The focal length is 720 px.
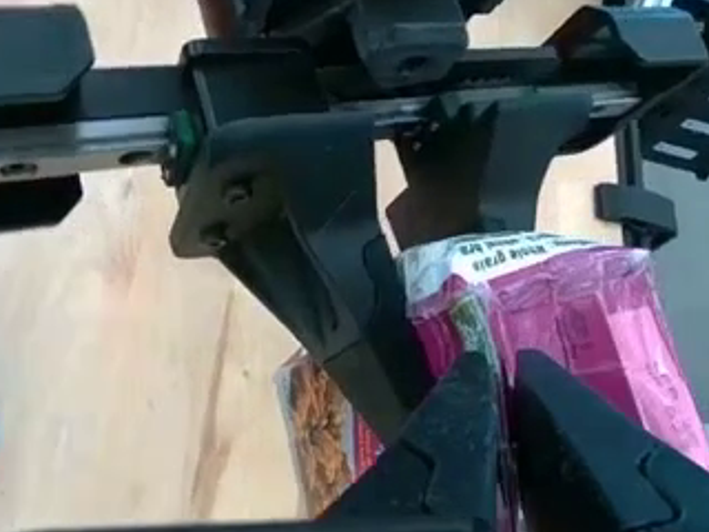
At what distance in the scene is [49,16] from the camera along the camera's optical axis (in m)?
0.117

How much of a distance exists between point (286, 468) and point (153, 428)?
0.207 ft

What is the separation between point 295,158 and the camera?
130mm

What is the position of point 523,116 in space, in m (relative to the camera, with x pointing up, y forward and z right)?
(0.031, 0.147, 0.036)

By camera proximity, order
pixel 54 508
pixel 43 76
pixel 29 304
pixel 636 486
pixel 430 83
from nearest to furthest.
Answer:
pixel 636 486 < pixel 43 76 < pixel 430 83 < pixel 54 508 < pixel 29 304

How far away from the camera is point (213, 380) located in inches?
13.92

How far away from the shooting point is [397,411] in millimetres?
138

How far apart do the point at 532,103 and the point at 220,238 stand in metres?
0.072

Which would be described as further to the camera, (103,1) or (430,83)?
(103,1)

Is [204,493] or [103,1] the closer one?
[204,493]

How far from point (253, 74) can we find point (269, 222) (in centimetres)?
3.3

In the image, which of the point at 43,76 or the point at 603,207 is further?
the point at 603,207

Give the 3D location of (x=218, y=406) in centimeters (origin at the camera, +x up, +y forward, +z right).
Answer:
(-6.6, 34.9, -6.3)

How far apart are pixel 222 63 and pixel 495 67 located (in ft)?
0.216

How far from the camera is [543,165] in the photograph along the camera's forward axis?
0.155 metres

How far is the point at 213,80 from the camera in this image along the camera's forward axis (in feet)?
0.430

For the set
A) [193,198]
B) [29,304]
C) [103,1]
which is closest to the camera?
[193,198]

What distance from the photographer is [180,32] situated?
43.1 centimetres

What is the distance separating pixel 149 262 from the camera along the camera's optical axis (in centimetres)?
37.0

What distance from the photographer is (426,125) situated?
0.548ft

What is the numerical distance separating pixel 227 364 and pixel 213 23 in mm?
226

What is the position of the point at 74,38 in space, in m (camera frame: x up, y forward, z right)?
(0.036, 0.117, -0.044)

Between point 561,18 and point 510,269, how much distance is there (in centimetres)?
45.8
